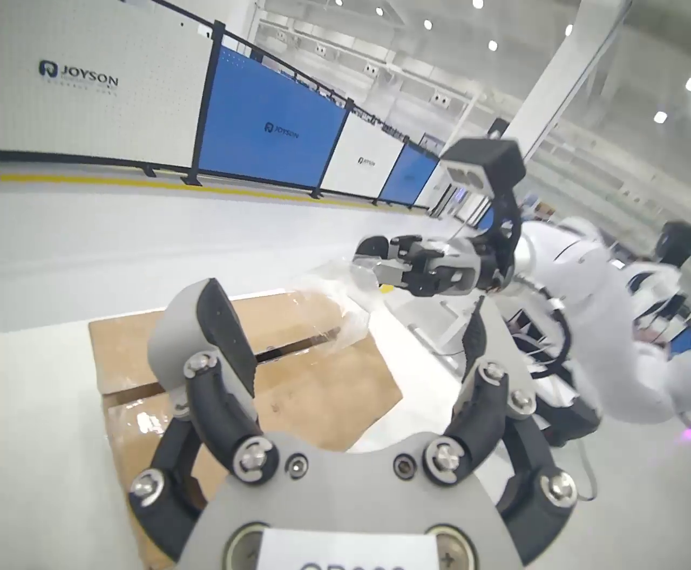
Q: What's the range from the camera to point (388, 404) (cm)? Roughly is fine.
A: 35
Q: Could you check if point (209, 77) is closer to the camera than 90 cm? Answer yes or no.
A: No
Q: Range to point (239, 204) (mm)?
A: 2208
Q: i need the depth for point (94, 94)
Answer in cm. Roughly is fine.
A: 136
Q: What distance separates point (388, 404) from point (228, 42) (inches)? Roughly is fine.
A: 96
